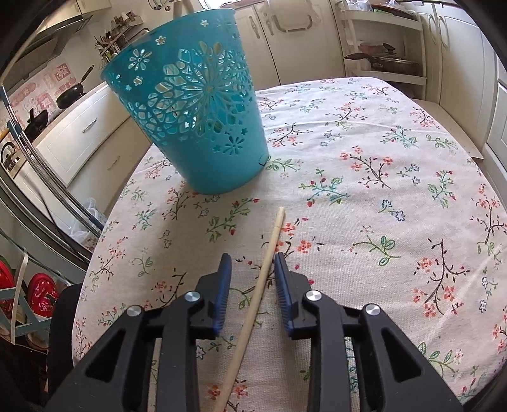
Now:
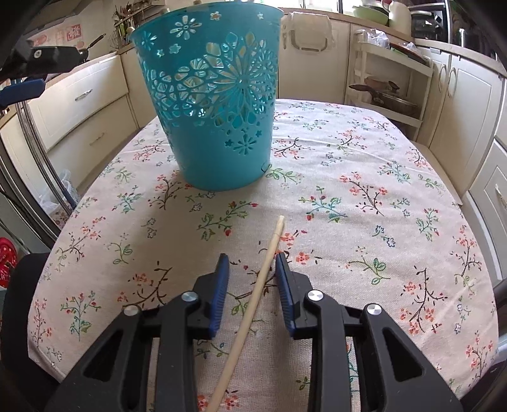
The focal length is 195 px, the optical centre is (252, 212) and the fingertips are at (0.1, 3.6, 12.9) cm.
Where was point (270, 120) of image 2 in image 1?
[258, 114]
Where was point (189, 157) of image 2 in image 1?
[187, 168]
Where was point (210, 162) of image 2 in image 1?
[206, 169]
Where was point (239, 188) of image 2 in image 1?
[241, 186]
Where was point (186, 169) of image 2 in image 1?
[189, 179]
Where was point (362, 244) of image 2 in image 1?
[368, 223]
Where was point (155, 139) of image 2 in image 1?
[161, 155]
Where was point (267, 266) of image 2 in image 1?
[269, 259]
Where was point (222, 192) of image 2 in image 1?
[226, 194]
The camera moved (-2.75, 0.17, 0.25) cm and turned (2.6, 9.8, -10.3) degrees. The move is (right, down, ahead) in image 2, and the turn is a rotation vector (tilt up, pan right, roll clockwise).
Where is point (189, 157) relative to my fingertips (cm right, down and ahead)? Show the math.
Match in image 1: (187, 168)
Lens distortion: small
Without the rotation = (187, 168) rotated by (-2.6, -9.8, 10.3) degrees = (157, 160)
Parallax in x = 157 - 189 = -32 px
Pixels from centre = 157 - 252 = -95 px
Depth = (focal length · move right - pixels from centre · move ahead) / parallax = (195 · (-2.75) - (-95) · 0.25) / (-32) = (-536.25 - (-23.75)) / (-32) = -512.5 / (-32) = 16.0 cm
Right of the camera ≈ -5.6 cm
Down from the camera ≈ -4.8 cm
Offset = (right, down, depth) - fingertips = (-5.6, -4.8, 16.0) - (0.1, 3.6, 12.9) = (-5.7, -8.4, 3.1) cm
Would the fingertips close on that exact spot? no
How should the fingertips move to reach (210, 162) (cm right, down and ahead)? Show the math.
Match in image 1: (206, 169)
Lens distortion: small
Without the rotation = (206, 169) rotated by (-2.6, -9.8, 10.3) degrees = (178, 165)
Parallax in x = 178 - 210 = -32 px
Pixels from centre = 178 - 252 = -74 px
Depth = (focal length · move right - pixels from centre · move ahead) / parallax = (195 · (-2.75) - (-74) · 0.25) / (-32) = (-536.25 - (-18.5)) / (-32) = -517.75 / (-32) = 16.2 cm
Right of the camera ≈ -3.6 cm
Down from the camera ≈ -4.3 cm
Offset = (right, down, depth) - fingertips = (-3.6, -4.3, 16.2) - (0.1, 3.6, 12.9) = (-3.7, -7.9, 3.3) cm
Would the fingertips close on that exact spot? no
